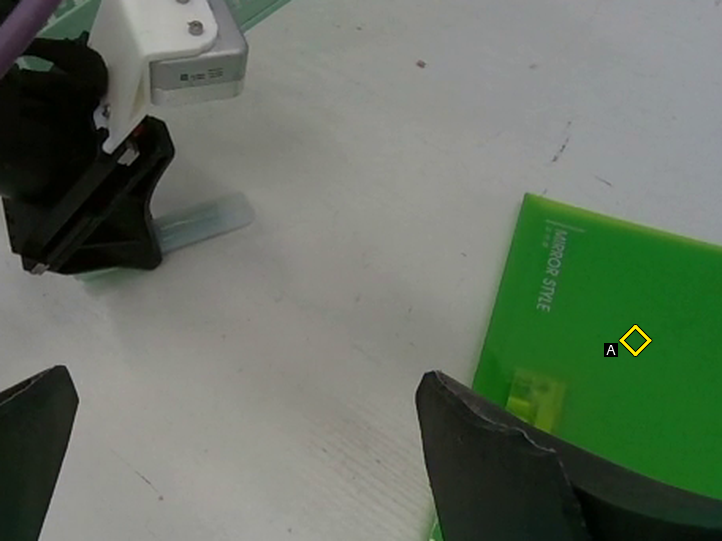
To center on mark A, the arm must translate right.
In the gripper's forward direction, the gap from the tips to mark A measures 0.121 m.
